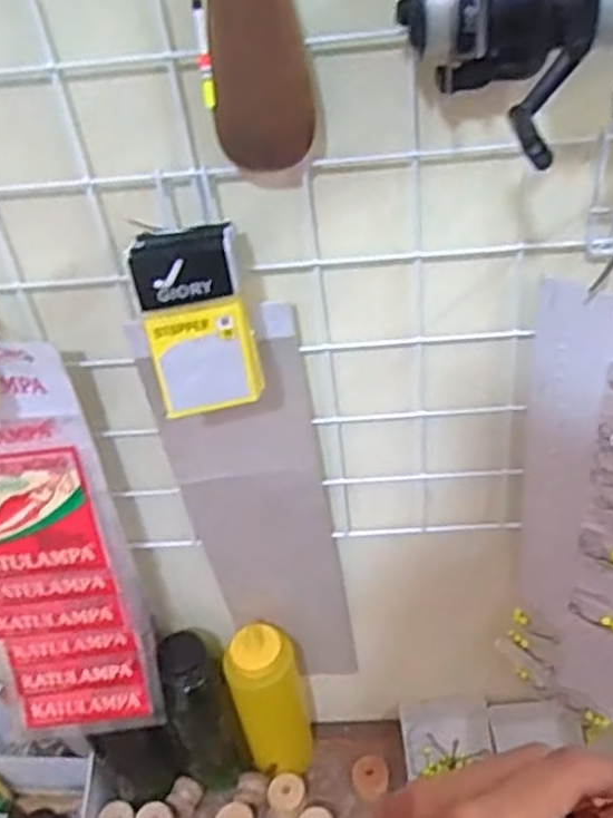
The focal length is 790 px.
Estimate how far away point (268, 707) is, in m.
0.682
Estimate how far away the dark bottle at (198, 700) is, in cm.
70.6
